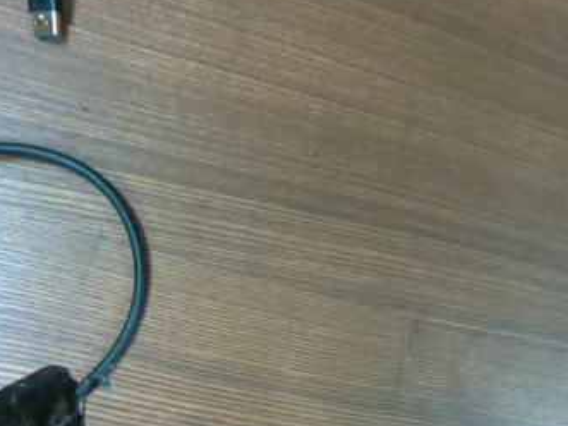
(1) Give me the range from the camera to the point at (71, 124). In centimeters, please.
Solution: Close to 28 centimeters.
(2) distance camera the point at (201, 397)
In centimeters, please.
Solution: About 27 centimeters from the camera.
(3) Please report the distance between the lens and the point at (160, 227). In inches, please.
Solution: Roughly 11 inches.
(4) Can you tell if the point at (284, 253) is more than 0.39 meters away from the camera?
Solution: no
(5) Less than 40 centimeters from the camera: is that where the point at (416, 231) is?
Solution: yes
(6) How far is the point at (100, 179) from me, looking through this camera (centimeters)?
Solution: It's roughly 28 centimeters from the lens.
